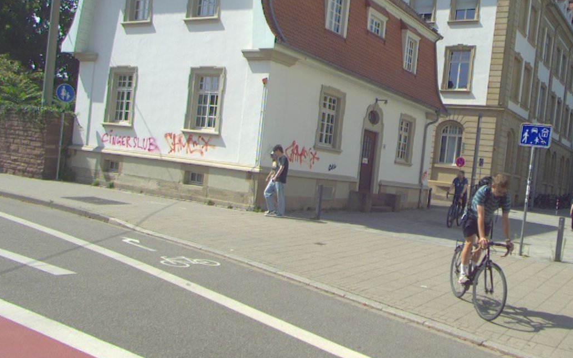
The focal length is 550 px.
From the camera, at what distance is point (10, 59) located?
2519 centimetres

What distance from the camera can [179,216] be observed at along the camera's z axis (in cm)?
1341

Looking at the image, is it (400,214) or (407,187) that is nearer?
(400,214)

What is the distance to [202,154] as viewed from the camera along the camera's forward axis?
54.8ft

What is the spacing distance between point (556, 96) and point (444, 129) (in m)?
16.9

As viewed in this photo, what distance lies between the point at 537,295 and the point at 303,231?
5.92 m

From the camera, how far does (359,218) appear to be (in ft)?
54.5

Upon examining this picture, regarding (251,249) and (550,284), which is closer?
(550,284)

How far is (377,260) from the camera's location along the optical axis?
9.64 metres

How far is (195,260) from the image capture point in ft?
28.5

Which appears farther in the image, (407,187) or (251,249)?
(407,187)

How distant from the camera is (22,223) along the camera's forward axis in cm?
1073

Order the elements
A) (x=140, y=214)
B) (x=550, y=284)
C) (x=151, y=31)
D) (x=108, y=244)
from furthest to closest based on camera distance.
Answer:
(x=151, y=31) → (x=140, y=214) → (x=108, y=244) → (x=550, y=284)

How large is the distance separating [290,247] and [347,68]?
8479 millimetres

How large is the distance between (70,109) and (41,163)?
4.26 m

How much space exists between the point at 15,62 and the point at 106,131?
769 cm

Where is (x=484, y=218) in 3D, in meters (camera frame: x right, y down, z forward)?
(2.53, 0.49, 6.69)

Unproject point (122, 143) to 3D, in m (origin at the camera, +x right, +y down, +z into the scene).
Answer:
(-5.29, -1.14, 19.02)

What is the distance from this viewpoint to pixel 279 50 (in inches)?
584

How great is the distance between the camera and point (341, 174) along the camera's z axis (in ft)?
60.5

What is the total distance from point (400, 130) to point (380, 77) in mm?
2893

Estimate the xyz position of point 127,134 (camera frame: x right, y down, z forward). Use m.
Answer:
(-5.10, -1.41, 18.87)

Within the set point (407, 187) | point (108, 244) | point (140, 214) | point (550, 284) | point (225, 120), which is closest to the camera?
point (550, 284)
